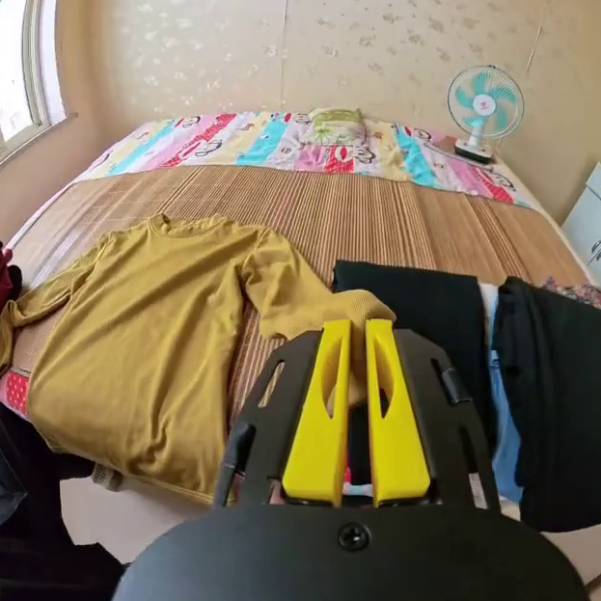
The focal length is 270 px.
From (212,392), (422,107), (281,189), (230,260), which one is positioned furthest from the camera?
(422,107)

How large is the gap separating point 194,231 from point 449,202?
3.444 ft

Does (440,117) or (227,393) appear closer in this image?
(227,393)

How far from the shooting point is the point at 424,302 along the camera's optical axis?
1.640 feet

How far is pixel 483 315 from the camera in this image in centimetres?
47.1

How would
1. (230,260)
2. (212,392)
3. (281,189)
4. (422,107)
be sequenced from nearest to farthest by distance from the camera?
(212,392), (230,260), (281,189), (422,107)

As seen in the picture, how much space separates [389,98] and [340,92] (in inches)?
14.43

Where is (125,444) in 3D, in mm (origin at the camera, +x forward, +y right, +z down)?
(445, -367, 272)

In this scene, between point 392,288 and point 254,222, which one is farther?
point 254,222

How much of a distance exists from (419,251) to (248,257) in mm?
545

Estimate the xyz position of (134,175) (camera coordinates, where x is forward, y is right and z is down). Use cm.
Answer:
(130.7, -94.6, -70.1)

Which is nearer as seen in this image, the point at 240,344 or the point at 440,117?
the point at 240,344

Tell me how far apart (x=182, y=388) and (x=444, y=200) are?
1215 mm

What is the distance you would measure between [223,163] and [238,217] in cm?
54.4

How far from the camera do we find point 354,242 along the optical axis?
0.86 metres

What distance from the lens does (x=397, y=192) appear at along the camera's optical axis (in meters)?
1.09

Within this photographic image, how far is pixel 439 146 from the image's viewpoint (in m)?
1.54

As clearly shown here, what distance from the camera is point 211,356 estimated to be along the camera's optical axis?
22.72 inches

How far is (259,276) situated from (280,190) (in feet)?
1.74

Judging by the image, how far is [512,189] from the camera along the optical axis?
1.19 metres

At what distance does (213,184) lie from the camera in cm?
113.4

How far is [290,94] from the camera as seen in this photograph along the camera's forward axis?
1778 millimetres

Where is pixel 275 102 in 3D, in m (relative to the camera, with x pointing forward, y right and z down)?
(1.847, -0.258, -1.548)
